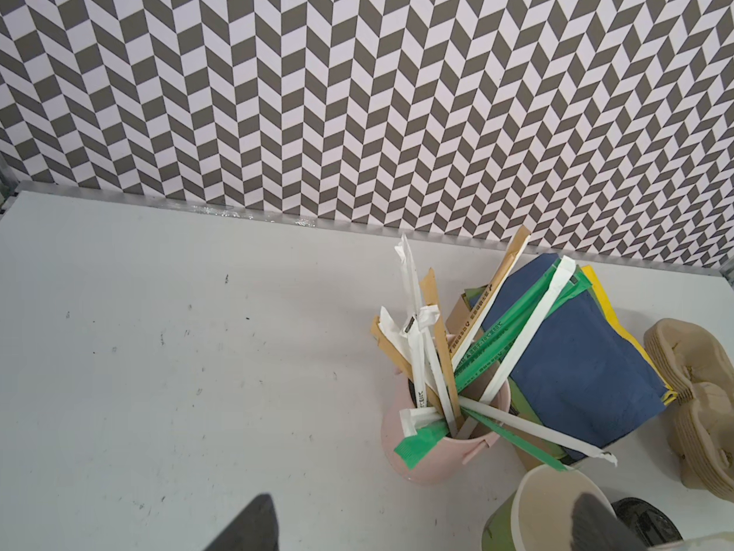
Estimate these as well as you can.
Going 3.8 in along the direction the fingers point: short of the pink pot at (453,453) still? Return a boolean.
true
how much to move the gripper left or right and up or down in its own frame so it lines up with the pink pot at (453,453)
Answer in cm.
3.8 cm right; 18.1 cm down
